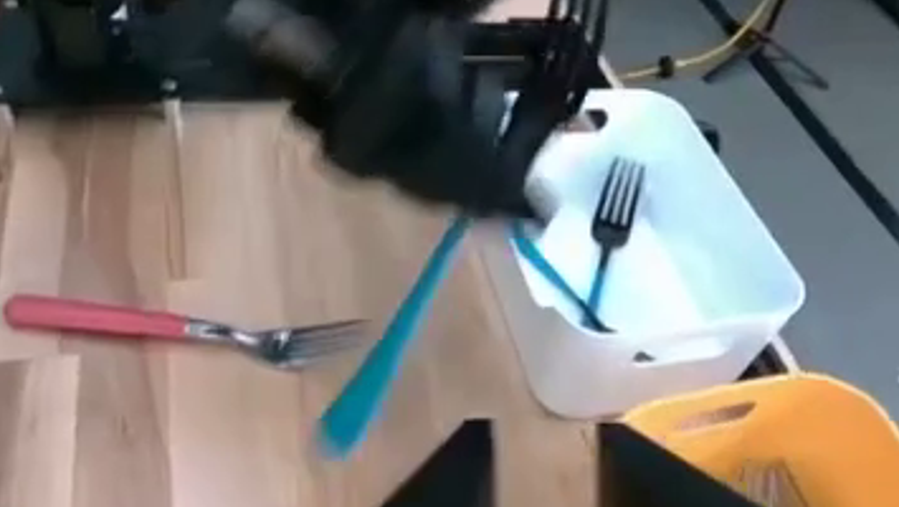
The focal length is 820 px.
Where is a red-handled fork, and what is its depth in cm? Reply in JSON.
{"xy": [287, 348], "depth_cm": 44.7}
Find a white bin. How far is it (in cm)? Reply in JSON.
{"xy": [702, 285], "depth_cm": 49.6}
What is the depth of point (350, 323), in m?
0.47
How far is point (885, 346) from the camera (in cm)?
178.8
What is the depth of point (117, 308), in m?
0.44
